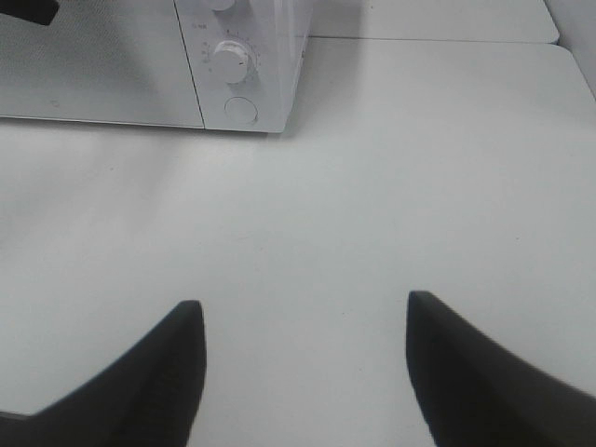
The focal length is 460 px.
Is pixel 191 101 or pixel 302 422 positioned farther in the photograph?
pixel 191 101

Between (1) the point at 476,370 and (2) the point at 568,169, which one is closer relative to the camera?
(1) the point at 476,370

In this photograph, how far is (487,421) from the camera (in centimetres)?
7.7

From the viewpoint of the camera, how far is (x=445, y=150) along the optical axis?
524 mm

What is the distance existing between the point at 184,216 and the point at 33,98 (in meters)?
0.227

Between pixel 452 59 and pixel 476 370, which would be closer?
pixel 476 370

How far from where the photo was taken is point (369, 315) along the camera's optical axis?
39.6 centimetres

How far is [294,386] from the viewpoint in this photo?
358mm

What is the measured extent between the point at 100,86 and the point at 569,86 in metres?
0.563

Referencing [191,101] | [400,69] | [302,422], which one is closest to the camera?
[302,422]

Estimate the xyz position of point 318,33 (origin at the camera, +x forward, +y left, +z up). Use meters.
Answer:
(0.694, -0.030, 0.258)

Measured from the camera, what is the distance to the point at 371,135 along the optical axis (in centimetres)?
54.3

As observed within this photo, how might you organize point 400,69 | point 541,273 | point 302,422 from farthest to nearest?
1. point 400,69
2. point 541,273
3. point 302,422

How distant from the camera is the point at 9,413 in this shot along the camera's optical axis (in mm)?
353

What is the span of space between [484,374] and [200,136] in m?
0.503

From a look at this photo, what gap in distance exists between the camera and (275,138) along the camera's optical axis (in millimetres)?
543

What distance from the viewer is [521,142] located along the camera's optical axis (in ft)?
1.743

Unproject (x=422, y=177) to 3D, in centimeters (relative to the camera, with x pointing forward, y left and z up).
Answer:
(49.9, -13.2, 3.2)

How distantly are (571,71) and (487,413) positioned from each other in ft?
2.189

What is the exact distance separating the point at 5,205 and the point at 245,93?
0.273 m

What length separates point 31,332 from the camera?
39.3 cm

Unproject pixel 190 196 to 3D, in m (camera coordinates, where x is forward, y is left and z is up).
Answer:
(0.487, 0.113, 0.011)

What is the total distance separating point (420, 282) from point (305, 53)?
1.254 feet
